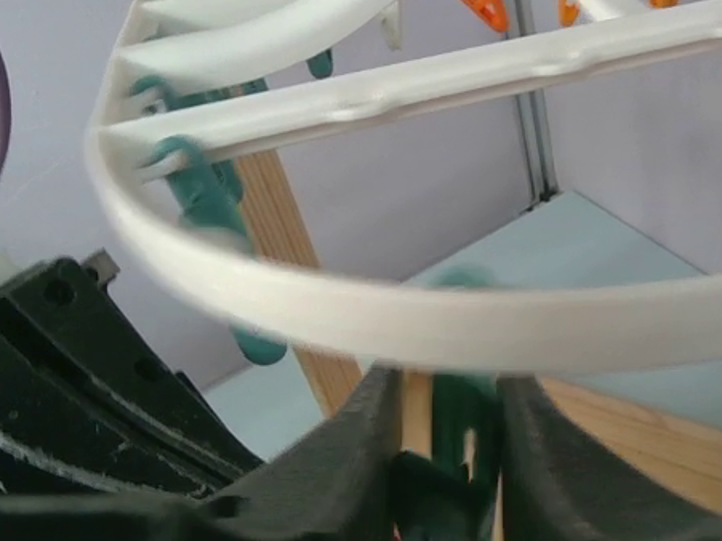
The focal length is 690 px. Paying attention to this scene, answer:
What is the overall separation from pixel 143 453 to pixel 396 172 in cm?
71.4

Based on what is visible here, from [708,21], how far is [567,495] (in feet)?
0.579

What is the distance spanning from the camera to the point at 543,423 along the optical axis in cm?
9.9

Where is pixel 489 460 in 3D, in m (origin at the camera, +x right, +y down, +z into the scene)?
(0.023, 0.033, 0.118)

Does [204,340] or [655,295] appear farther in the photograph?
[204,340]

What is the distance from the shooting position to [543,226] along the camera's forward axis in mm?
872

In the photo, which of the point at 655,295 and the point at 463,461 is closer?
the point at 655,295

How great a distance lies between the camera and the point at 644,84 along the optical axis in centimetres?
67.8

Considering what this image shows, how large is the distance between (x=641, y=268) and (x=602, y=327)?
720mm

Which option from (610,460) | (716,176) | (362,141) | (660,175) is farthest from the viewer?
(362,141)

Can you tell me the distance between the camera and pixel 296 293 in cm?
11.9

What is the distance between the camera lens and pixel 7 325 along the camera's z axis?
197mm

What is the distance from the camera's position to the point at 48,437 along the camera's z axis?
7.16 inches

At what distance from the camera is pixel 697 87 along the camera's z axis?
60.9 cm

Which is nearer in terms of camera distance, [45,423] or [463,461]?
[463,461]

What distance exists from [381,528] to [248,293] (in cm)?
4.7

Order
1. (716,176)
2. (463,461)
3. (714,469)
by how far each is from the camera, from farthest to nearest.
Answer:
(716,176) > (714,469) > (463,461)

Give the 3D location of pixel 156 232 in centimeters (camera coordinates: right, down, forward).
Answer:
(-3.9, -0.7, 14.2)

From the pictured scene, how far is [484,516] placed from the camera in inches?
4.52

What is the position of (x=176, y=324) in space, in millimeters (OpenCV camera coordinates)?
(-212, 64, 846)

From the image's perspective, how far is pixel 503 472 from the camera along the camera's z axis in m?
0.123

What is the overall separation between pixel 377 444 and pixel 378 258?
0.827 m

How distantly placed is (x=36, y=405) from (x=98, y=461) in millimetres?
21
